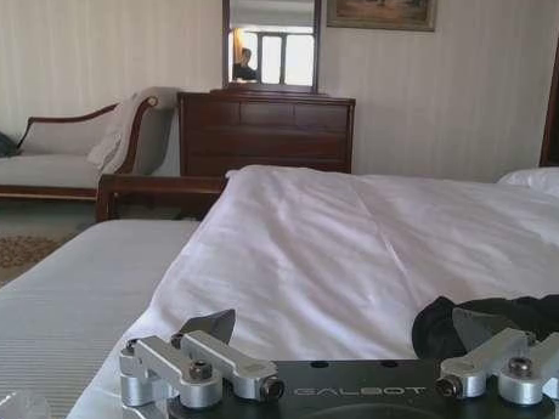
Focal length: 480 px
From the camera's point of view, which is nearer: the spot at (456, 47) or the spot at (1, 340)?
The spot at (1, 340).
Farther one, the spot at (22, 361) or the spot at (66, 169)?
The spot at (66, 169).
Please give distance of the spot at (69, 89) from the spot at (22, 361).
3.234 m.
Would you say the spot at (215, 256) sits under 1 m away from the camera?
Yes.
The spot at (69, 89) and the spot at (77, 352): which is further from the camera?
The spot at (69, 89).
